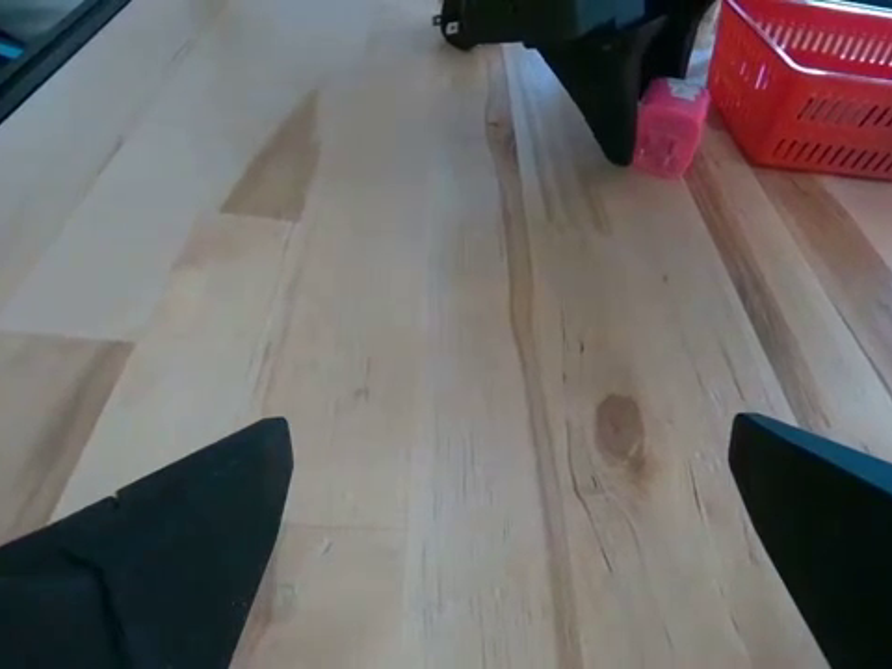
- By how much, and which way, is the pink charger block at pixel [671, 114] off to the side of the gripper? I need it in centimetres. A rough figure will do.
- Right 9 centimetres
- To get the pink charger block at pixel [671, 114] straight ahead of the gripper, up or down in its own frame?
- Up
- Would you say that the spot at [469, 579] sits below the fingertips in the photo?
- Yes
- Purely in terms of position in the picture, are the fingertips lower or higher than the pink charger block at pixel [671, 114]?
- Lower
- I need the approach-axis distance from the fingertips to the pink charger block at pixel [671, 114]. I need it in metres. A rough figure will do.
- 0.21 metres
